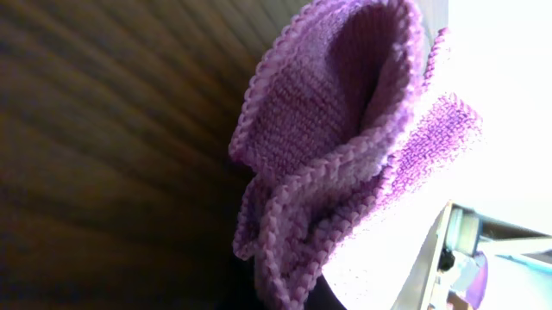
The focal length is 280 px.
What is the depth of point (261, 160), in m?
0.07
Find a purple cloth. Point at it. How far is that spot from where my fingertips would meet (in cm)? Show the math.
Where the fingertips would meet: pixel (275, 254), depth ≈ 9.5 cm
Purple cloth: pixel (351, 128), depth ≈ 7.5 cm
Forward = object depth − fingertip depth = 7.5 − 9.5 = -2.0 cm
Right of the fingertips ≈ 2.0 cm
Down from the fingertips ≈ -4.1 cm
Total distance = √(forward² + right² + down²) = √((-2.0)² + 2.0² + (-4.1)²) = 5.0 cm
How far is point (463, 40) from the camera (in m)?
0.36
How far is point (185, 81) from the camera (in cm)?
6.2
